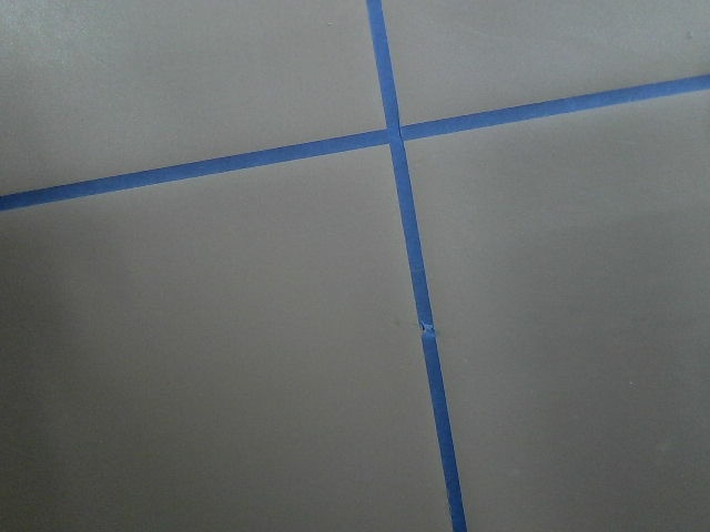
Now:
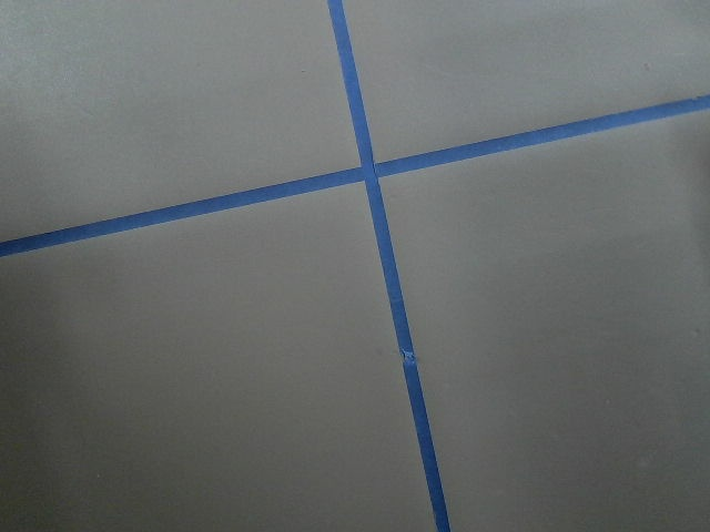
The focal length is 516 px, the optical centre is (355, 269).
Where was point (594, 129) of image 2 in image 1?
[631, 98]
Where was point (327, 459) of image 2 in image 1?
[340, 432]
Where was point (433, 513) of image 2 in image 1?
[446, 491]
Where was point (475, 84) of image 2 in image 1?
[509, 46]
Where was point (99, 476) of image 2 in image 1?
[102, 442]
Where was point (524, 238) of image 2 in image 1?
[553, 210]
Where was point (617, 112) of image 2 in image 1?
[656, 82]
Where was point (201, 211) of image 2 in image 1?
[216, 169]
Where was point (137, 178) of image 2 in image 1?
[150, 133]
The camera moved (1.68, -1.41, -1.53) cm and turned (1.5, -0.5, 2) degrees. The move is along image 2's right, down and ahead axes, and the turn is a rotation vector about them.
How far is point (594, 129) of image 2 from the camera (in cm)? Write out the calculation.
Match in image 1: (631, 98)
Lens distortion: small
With the camera's turn undone = (631, 98) rotated by (-1.5, 0.5, -2) degrees = (629, 103)
Parallax in x = 629 - 594 = 35 px
Pixels from centre = 629 - 355 = 274 px
Depth = (focal length * move right - pixels from centre * move ahead) / parallax = (516 * 1.68 - 274 * (-1.53)) / 35 = (866.88 - (-419.22)) / 35 = 1286.1 / 35 = 36.7 cm
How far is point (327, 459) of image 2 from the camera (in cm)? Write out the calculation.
Match in image 1: (340, 432)
Lens distortion: small
With the camera's turn undone = (340, 432) rotated by (-1.5, 0.5, -2) degrees = (350, 447)
Parallax in x = 350 - 327 = 23 px
Pixels from centre = 350 - 355 = -5 px
Depth = (focal length * move right - pixels from centre * move ahead) / parallax = (516 * 1.68 - (-5) * (-1.53)) / 23 = (866.88 - 7.65) / 23 = 859.23 / 23 = 37.4 cm
